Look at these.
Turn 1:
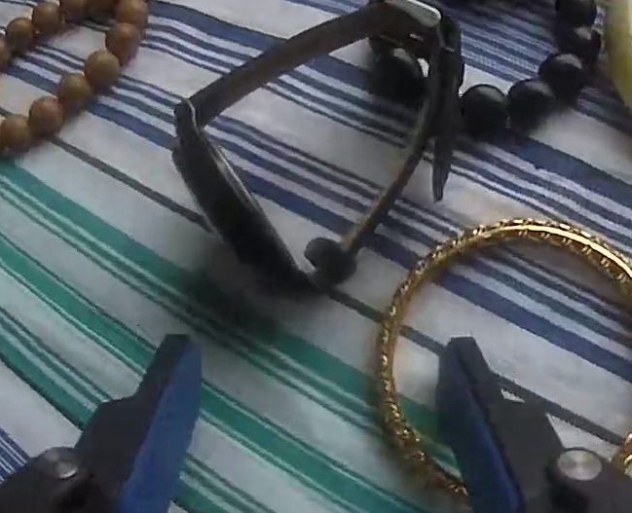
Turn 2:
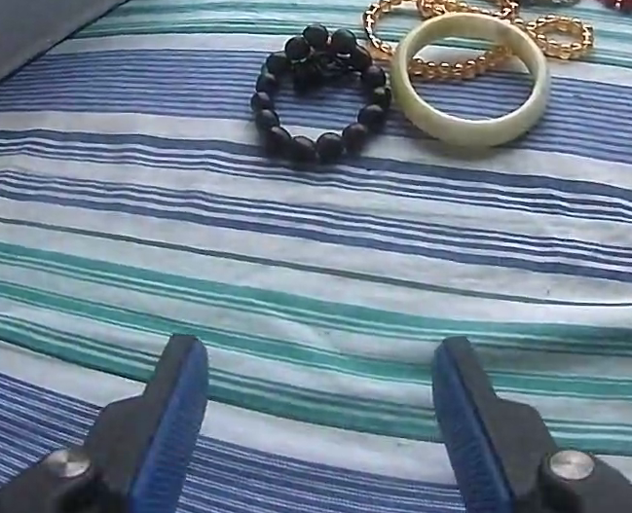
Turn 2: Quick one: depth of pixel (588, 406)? 21.9 centimetres
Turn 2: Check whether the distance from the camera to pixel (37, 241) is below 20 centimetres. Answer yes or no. no
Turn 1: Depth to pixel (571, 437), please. 13.2 centimetres
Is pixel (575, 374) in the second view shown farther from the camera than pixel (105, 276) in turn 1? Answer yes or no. yes
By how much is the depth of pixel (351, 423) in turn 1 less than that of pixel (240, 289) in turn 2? 12.4 centimetres
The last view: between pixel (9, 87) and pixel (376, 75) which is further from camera pixel (9, 87)
